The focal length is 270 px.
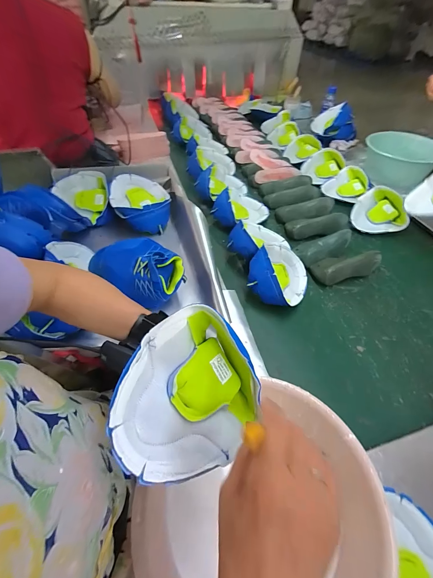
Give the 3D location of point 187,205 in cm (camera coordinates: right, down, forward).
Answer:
(-8.5, -24.9, 79.5)

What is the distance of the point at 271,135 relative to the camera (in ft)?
5.041

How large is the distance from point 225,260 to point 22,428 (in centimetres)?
70.4

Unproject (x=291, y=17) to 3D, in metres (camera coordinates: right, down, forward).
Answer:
(0.471, -1.707, 1.683)

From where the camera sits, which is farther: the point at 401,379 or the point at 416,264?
the point at 416,264

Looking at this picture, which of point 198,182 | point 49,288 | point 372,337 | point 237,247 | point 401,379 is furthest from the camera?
point 198,182

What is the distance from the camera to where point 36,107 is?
83.3 centimetres

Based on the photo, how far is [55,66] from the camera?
81.1 centimetres

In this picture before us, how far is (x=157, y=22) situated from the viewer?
151.4 centimetres

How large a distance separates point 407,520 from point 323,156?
49.85 inches

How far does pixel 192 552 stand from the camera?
383 mm

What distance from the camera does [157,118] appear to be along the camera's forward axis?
187.4cm

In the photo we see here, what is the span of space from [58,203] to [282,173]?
2.825ft

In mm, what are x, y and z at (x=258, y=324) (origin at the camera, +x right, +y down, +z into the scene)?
(111, 92, 705)

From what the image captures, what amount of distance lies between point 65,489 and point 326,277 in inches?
29.07

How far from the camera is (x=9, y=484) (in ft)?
0.619

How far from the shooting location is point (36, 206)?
661 millimetres

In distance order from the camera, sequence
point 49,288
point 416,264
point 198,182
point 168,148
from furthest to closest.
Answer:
point 168,148 → point 198,182 → point 416,264 → point 49,288

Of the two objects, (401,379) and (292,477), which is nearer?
(292,477)

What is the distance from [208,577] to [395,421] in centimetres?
42.9

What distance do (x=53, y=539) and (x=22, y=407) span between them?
105 mm

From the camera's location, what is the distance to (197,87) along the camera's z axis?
1.845 meters
